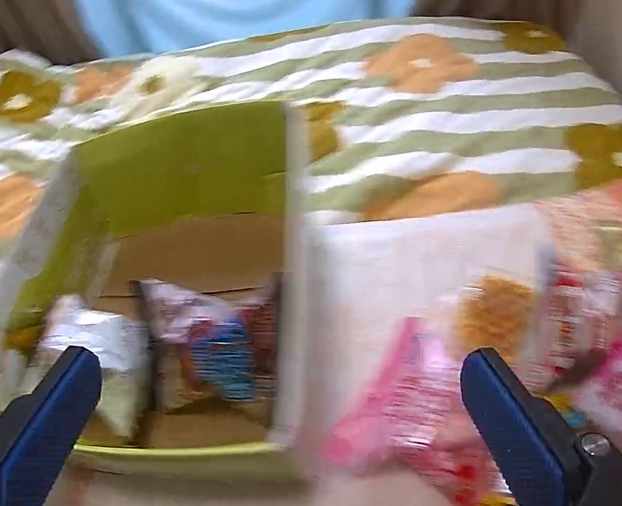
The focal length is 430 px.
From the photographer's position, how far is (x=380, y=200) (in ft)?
2.304

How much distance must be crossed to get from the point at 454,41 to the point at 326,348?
102.0 cm

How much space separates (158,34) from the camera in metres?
1.404

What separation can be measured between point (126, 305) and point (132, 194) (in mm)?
123

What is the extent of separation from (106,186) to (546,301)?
0.431 m

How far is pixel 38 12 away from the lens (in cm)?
111.6

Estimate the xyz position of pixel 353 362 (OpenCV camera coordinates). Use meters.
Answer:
(0.036, 0.092, 0.347)

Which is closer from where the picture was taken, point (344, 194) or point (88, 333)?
point (88, 333)

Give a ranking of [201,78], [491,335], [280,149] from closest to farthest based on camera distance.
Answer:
[491,335], [280,149], [201,78]

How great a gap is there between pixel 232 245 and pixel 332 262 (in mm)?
101

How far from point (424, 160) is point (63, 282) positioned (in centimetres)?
61.8

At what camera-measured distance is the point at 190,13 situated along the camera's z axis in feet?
4.432

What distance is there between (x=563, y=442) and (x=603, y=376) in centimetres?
23.8

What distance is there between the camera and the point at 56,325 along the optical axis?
0.956ft

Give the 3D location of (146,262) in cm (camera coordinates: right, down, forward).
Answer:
(-17.2, 1.1, 42.4)

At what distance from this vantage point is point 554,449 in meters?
0.068

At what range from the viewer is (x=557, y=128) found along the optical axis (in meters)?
0.769

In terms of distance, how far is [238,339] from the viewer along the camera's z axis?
273 millimetres

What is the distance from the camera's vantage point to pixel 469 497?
24.4cm

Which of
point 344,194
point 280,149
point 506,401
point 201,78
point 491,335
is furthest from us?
point 201,78

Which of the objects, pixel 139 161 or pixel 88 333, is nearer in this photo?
pixel 88 333

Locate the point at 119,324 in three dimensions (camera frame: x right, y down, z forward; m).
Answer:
(-0.144, 0.056, 0.298)

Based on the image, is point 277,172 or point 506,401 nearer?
point 506,401
